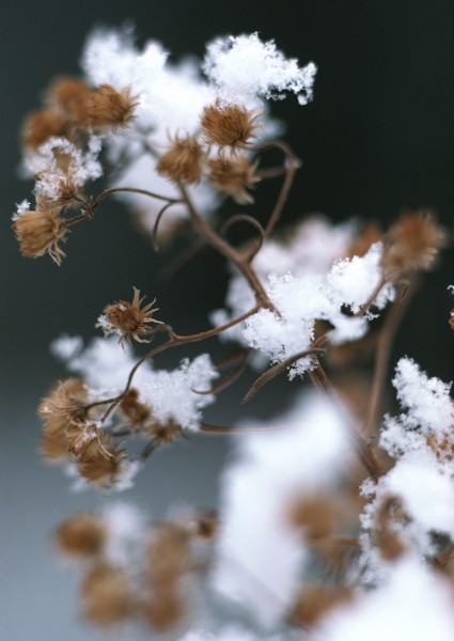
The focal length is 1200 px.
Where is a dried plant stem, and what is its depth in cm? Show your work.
Location: (162, 348)
Opposite edges: (85, 410), (259, 306)
Apparent span = sqrt((259 - 85)^2 + (410 - 306)^2) = 203 px
Real span ≈ 2.8 cm
Distance = focal length * real span / apparent span = 1200 * 2.8 / 203 = 16.6 cm
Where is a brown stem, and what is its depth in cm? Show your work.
Location: (385, 355)
Opposite edges: (363, 436), (412, 280)
Apparent span = sqrt((412 - 363)^2 + (436 - 280)^2) = 164 px
Real span ≈ 2.9 cm
Distance = focal length * real span / apparent span = 1200 * 2.9 / 164 = 21.2 cm
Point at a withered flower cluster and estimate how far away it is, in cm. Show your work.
Location: (137, 573)
Opposite edges: (60, 551), (197, 579)
Apparent span = sqrt((197 - 60)^2 + (579 - 551)^2) = 140 px
Real span ≈ 2.4 cm
Distance = focal length * real span / apparent span = 1200 * 2.4 / 140 = 20.6 cm
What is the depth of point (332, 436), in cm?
17.8
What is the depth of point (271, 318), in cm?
16.8
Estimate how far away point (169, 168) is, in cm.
18.1
